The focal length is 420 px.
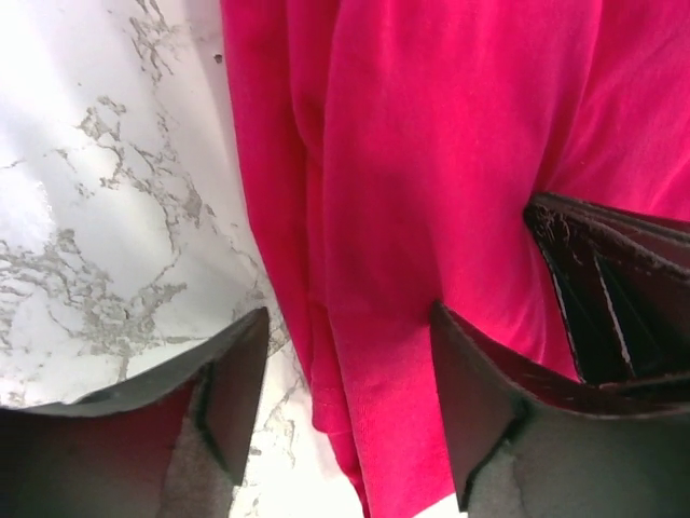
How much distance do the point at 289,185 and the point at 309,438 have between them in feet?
0.380

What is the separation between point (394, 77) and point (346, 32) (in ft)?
0.052

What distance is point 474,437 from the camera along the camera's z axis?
0.298 ft

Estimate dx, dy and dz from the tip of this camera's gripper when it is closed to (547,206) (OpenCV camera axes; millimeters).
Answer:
(76, -39, 10)

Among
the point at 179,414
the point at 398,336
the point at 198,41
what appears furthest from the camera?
the point at 398,336

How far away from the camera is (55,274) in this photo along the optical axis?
0.118 m

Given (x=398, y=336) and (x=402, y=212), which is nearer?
(x=402, y=212)

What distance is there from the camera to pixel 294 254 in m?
0.138

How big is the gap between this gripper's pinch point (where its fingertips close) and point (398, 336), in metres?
0.020

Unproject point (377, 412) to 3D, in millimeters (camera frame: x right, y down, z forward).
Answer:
(10, 55, 154)

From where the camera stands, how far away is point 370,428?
155mm

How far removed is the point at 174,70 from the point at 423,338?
0.371 ft

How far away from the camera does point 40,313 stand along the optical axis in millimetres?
119

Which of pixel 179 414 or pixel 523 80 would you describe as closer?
pixel 179 414

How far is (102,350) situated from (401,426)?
0.354 feet

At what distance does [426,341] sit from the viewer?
0.493ft

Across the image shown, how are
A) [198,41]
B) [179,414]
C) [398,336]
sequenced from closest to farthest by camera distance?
[179,414], [198,41], [398,336]

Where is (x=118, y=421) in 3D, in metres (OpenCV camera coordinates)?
(-0.030, 0.020, 0.053)

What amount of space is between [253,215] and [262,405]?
3.09 inches

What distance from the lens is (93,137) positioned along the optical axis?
0.111 m

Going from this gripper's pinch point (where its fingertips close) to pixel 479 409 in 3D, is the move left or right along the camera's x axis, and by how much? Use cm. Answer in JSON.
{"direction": "right", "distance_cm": 2.8}

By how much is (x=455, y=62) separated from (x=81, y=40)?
0.095 m

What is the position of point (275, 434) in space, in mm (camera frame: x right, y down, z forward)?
(-31, 72, 174)

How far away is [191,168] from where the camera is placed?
124 millimetres

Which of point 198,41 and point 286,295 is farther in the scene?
point 286,295

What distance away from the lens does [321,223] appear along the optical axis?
5.00 inches

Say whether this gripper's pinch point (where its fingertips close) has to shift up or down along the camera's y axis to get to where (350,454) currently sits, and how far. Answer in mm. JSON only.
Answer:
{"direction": "down", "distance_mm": 63}
